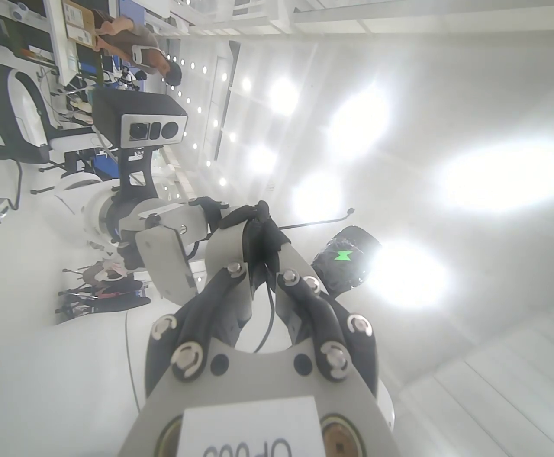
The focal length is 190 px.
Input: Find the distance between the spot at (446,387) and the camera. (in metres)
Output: 1.9
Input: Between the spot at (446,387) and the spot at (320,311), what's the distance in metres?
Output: 2.9
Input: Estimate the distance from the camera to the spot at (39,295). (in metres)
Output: 2.0
